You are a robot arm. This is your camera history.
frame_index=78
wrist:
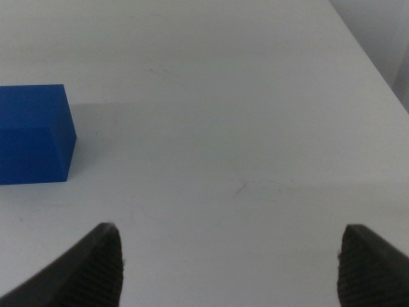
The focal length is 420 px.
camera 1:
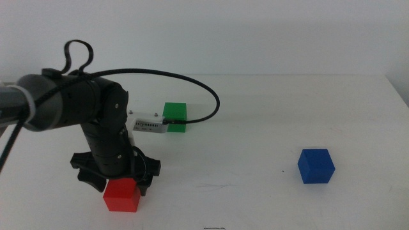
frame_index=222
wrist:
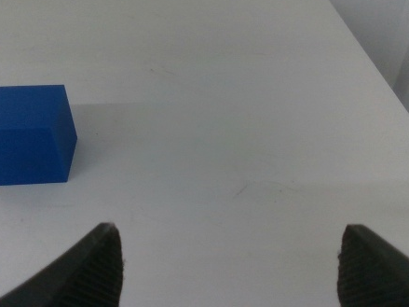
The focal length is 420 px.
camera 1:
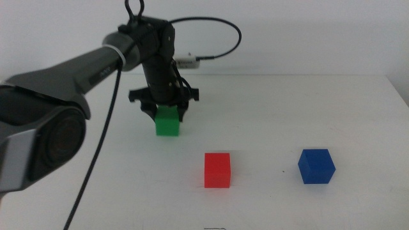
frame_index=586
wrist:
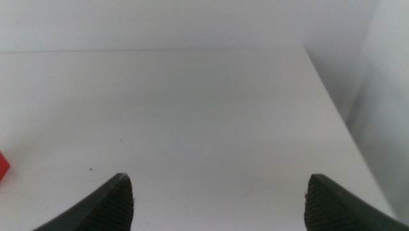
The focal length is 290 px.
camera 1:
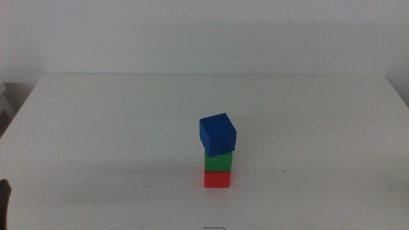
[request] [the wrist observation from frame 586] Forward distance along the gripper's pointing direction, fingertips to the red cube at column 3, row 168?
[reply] approx. 23.3cm
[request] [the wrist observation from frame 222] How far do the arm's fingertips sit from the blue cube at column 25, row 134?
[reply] approx. 20.3cm
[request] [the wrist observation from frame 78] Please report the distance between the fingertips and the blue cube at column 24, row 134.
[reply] approx. 20.4cm
